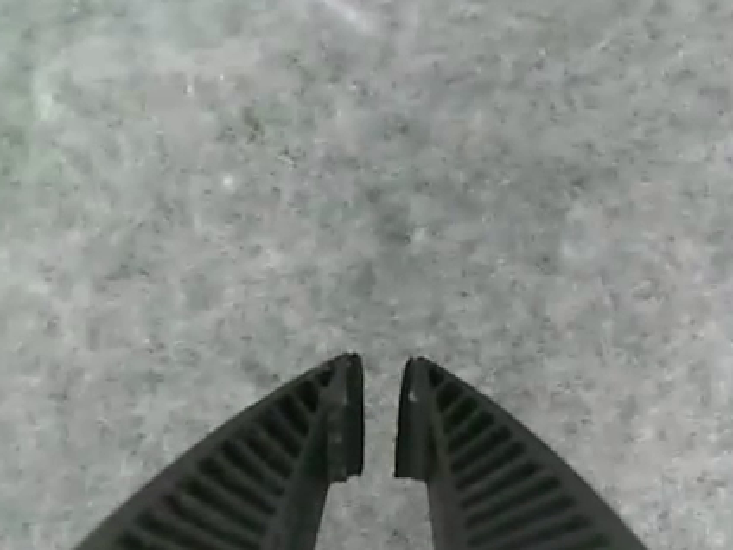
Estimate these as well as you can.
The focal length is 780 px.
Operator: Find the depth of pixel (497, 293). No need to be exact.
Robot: Maybe 0.16 m.
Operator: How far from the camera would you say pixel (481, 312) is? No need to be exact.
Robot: Its depth is about 0.16 m.
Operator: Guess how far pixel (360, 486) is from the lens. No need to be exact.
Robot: Depth: 0.16 m.
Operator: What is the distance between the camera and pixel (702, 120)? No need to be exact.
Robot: Pixel (702, 120) sits about 0.16 m away.
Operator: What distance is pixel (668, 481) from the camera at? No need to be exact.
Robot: Pixel (668, 481) sits about 0.16 m away.
